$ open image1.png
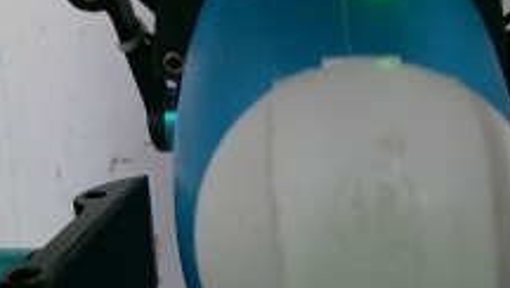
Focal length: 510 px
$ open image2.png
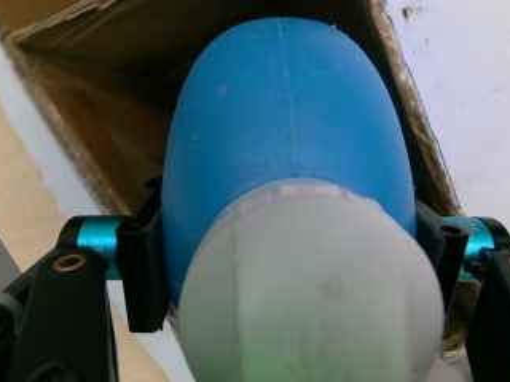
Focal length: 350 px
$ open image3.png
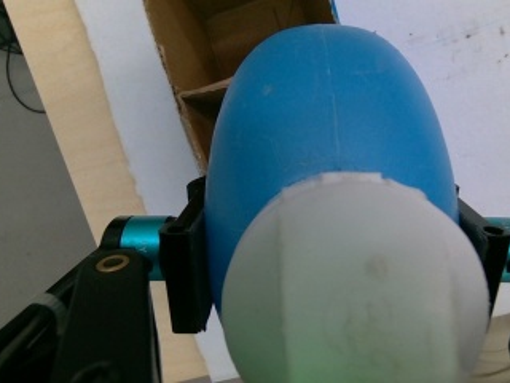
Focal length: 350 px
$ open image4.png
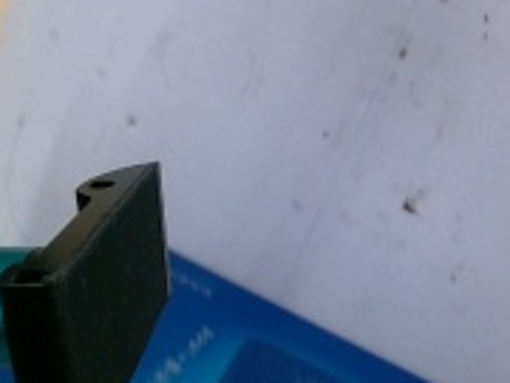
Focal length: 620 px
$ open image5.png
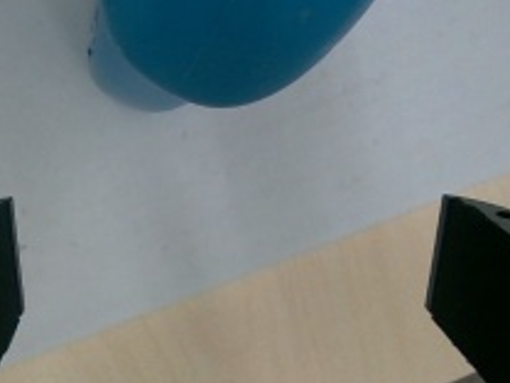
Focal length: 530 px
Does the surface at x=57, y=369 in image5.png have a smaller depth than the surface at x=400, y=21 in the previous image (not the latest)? Yes.
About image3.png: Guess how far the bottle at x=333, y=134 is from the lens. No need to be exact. 7 cm.
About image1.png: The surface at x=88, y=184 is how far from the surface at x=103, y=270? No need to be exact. 22 cm.
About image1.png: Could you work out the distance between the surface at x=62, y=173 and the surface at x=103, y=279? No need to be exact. 22 cm.
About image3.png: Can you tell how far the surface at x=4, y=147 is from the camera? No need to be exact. 128 cm.
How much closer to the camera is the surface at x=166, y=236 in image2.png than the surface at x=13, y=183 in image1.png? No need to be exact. 21 cm.
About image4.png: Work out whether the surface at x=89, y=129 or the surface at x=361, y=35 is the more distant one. The surface at x=89, y=129.
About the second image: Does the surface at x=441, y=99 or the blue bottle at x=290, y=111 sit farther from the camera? The surface at x=441, y=99.
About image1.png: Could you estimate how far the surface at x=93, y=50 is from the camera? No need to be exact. 30 cm.
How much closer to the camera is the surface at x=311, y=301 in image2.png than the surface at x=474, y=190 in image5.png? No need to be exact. 26 cm.
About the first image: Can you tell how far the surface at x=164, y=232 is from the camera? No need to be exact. 29 cm.
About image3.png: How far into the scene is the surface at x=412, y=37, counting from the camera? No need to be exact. 33 cm.
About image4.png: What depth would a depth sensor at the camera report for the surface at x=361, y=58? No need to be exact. 31 cm.
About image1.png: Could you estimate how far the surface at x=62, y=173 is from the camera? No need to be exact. 29 cm.
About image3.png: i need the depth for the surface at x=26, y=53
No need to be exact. 41 cm.
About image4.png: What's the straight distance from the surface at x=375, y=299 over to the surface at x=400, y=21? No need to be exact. 15 cm.
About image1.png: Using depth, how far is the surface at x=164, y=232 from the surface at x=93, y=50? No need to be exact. 11 cm.
